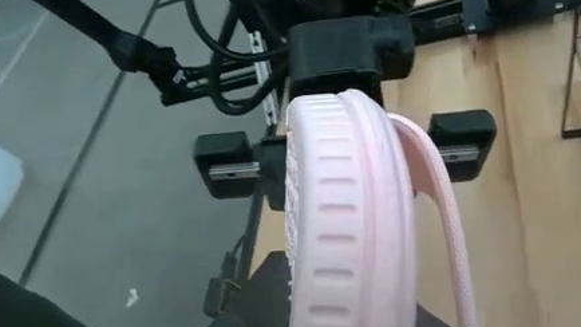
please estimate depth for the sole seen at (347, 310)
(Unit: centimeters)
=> Roughly 6.1 cm from the viewpoint.
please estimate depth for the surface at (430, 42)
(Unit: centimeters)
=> Roughly 70.4 cm from the viewpoint.
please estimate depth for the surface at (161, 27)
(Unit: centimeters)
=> Roughly 319.5 cm from the viewpoint.
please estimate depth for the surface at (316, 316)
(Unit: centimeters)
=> Roughly 6.1 cm from the viewpoint.
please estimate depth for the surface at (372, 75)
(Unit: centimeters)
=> Roughly 22.4 cm from the viewpoint.
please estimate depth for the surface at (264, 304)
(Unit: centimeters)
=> Roughly 7.3 cm from the viewpoint.
